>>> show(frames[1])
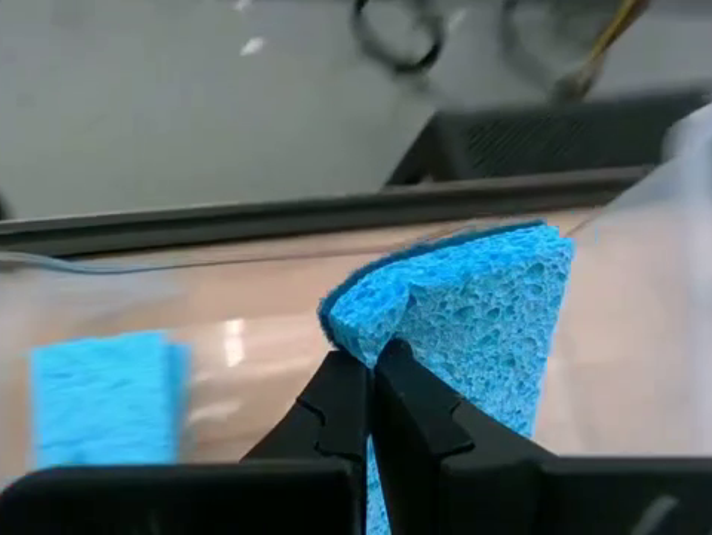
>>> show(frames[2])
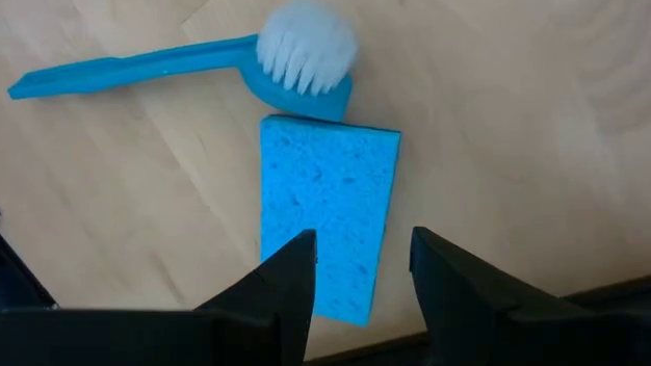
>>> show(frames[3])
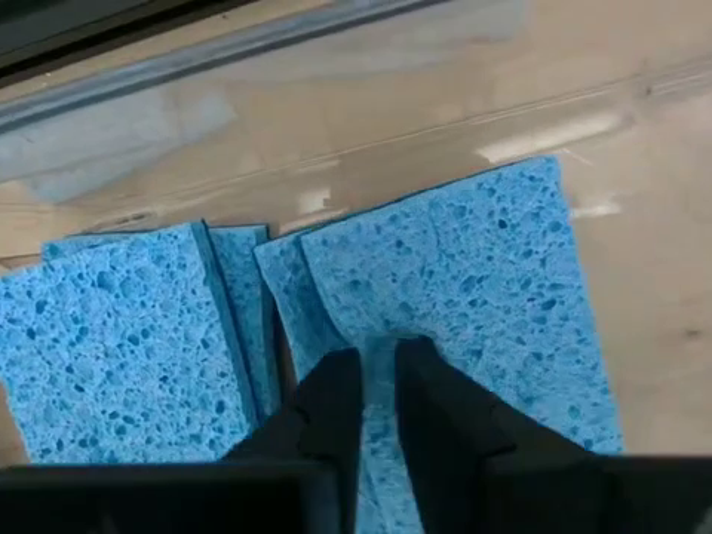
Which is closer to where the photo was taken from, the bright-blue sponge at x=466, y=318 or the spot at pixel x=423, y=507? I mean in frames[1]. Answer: The spot at pixel x=423, y=507
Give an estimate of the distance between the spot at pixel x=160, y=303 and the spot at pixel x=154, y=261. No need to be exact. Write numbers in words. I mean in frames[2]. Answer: Four centimetres
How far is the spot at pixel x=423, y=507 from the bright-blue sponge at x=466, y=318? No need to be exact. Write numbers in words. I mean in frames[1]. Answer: Five centimetres
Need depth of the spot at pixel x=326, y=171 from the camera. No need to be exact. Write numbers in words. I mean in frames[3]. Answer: Fourteen centimetres
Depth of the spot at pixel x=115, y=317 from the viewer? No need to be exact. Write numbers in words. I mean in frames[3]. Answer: Eleven centimetres
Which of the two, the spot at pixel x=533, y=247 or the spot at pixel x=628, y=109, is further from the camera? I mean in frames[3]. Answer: The spot at pixel x=628, y=109
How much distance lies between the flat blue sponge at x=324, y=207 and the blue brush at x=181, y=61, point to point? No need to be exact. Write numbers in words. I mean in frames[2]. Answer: Nine centimetres
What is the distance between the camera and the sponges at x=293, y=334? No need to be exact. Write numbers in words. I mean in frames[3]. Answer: Eleven centimetres
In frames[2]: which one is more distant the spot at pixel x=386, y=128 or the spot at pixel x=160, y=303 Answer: The spot at pixel x=160, y=303
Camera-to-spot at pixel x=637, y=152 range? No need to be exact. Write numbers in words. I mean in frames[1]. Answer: Eighty-three centimetres
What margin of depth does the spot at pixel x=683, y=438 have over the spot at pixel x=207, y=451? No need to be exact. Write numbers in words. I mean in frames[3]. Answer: Three centimetres
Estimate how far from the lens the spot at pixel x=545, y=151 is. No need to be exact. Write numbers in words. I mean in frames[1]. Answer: Seventy-eight centimetres
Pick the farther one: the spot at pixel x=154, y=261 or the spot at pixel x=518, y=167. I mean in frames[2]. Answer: The spot at pixel x=154, y=261
